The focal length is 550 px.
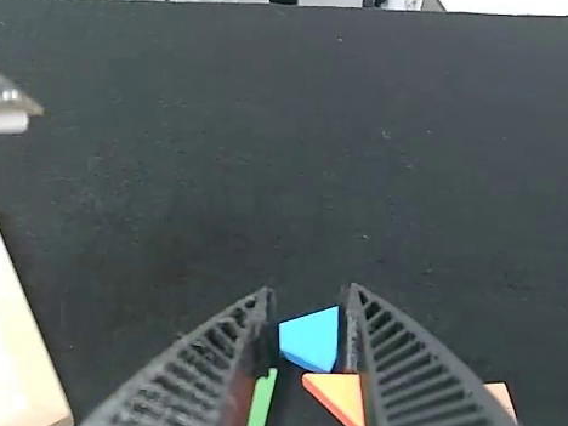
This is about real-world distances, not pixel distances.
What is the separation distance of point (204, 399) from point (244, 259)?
159 mm

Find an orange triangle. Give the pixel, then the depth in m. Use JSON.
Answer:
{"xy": [342, 398], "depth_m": 0.197}

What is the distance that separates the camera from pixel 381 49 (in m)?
0.379

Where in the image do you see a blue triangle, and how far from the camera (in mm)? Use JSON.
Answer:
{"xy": [307, 338], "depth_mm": 213}

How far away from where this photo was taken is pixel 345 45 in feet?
1.248

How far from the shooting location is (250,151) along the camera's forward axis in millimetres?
305

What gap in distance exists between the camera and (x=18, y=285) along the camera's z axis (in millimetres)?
238

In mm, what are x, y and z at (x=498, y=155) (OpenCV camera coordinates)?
(121, -32, 306)

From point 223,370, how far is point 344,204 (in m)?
0.183

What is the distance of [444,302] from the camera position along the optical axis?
0.239 metres

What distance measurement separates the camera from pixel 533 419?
204 mm

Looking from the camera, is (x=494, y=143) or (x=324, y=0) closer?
(x=494, y=143)

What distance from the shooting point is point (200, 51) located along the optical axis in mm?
373

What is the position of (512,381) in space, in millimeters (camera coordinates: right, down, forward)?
(91, 67, 214)

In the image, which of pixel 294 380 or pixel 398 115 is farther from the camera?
pixel 398 115

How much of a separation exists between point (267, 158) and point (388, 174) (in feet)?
0.219

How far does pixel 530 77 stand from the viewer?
0.358 meters

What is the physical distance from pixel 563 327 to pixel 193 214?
176mm

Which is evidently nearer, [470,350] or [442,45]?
[470,350]
